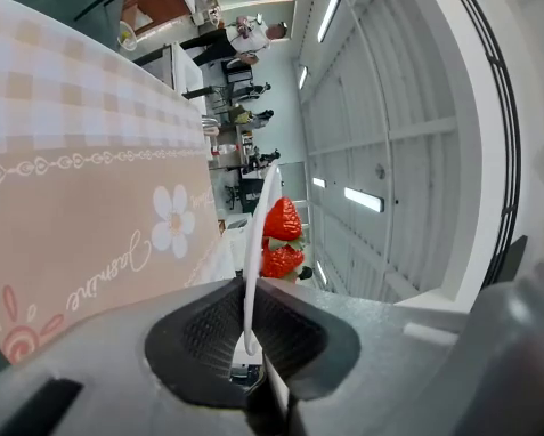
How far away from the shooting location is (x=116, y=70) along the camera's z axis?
0.150 m

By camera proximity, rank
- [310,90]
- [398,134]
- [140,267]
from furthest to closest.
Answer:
1. [310,90]
2. [398,134]
3. [140,267]

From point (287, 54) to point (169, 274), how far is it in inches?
235.95

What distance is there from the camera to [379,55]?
5.064ft

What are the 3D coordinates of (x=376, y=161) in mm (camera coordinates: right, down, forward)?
(1745, -874, 2552)

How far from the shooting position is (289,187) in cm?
524.0

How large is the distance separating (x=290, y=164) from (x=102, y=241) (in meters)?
5.175

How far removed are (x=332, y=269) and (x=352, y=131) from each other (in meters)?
3.773

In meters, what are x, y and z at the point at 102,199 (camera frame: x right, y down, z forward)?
(-0.231, -0.019, 0.168)

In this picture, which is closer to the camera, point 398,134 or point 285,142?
point 398,134

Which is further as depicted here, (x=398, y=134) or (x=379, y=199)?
(x=379, y=199)

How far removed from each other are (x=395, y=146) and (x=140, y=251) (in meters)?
2.763

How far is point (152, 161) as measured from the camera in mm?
280

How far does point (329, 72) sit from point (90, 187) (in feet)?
14.948

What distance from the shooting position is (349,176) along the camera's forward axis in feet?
11.757

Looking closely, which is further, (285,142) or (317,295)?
(285,142)

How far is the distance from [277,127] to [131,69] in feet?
16.392

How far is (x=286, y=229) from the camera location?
0.450 ft

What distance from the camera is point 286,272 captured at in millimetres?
142

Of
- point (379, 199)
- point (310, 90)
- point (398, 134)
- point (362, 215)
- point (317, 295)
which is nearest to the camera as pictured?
point (317, 295)

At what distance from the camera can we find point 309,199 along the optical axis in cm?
538.1

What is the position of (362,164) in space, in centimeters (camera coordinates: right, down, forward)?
(172.3, -95.5, 301.3)

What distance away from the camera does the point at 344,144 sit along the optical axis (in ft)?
10.288
